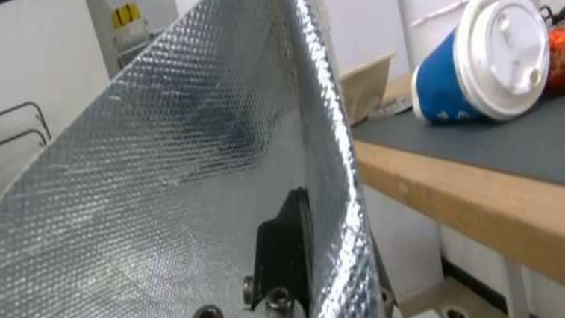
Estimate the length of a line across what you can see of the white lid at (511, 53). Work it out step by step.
Actual size ≈ 8.0 cm
Opposite edges: (454, 53), (548, 53)
Size in pixels = 548 - 454 = 94 px
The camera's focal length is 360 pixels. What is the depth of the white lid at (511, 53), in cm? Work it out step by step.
Distance = focal length × actual size / size in pixels = 360 × 8.0 / 94 = 30.6 cm
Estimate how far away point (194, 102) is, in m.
0.154
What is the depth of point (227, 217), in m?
0.166
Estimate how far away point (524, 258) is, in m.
0.183
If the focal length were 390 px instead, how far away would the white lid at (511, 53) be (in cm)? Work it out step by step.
Distance = focal length × actual size / size in pixels = 390 × 8.0 / 94 = 33.2 cm
